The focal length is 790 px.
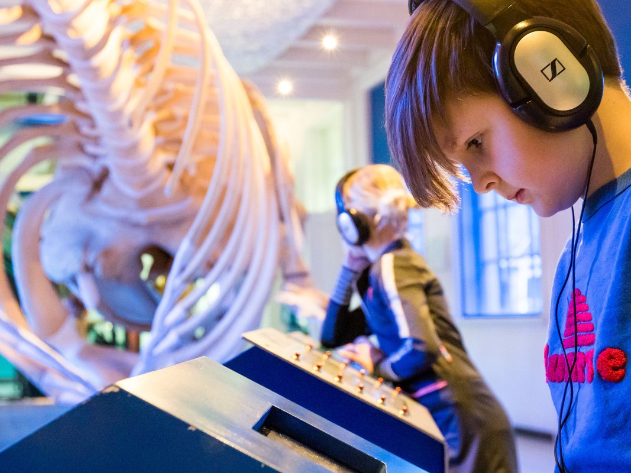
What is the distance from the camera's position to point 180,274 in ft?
8.64

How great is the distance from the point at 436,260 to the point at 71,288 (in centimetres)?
400

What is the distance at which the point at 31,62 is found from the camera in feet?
8.00

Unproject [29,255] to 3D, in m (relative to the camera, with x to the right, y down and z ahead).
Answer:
(-1.06, 0.07, 2.94)

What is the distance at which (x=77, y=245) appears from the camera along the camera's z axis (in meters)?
2.86

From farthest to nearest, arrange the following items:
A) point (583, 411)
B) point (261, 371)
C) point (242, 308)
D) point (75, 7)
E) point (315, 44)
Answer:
point (315, 44)
point (242, 308)
point (75, 7)
point (261, 371)
point (583, 411)

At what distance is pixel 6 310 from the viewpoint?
2.75 meters

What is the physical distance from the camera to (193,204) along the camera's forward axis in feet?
9.44

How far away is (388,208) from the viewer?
2.01 metres

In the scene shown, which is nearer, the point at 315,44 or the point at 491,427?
the point at 491,427

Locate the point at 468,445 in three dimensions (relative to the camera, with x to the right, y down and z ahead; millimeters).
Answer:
(339, 462, 1735)

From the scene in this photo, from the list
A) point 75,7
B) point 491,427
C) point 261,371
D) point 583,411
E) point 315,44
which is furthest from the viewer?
point 315,44

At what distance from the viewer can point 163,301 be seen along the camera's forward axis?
8.56ft

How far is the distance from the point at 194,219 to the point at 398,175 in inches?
41.7

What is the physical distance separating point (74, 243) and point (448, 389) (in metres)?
1.62

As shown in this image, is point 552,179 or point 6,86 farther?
point 6,86

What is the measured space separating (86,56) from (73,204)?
0.73 m

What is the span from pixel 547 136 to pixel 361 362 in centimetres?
105

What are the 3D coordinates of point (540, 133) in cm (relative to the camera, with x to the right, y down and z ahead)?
(21, -10, 73)

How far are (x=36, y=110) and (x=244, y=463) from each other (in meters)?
2.42

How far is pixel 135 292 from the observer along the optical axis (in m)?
3.10

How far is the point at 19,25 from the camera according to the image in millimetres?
6872

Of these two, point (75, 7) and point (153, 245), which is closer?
point (75, 7)
